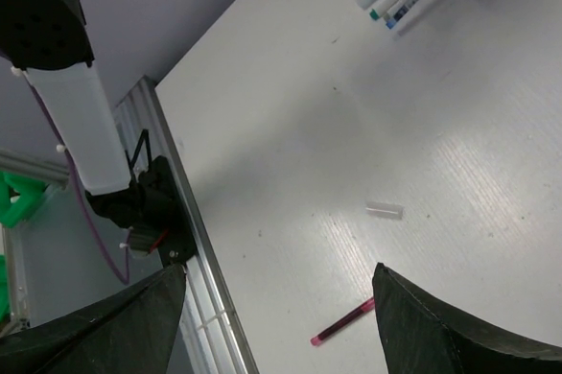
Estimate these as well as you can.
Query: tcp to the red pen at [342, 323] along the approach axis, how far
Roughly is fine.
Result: 11 centimetres ahead.
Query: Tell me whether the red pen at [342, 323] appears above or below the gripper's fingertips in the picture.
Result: In the picture, the red pen at [342, 323] is below the gripper's fingertips.
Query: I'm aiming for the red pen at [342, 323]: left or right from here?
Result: Right.
